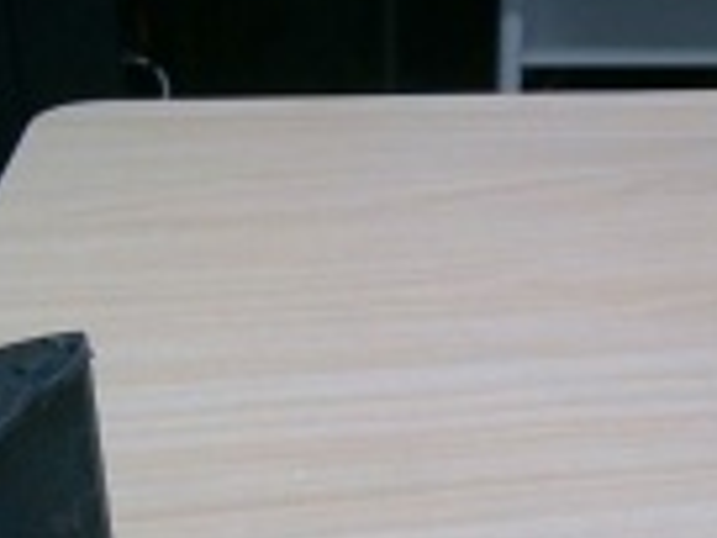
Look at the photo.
viewer distance to the spot at (429, 356):
11.4in
viewer distance to the spot at (218, 282):
13.0in
viewer distance to the spot at (471, 50):
85.5in
viewer distance to the spot at (614, 13):
77.9in
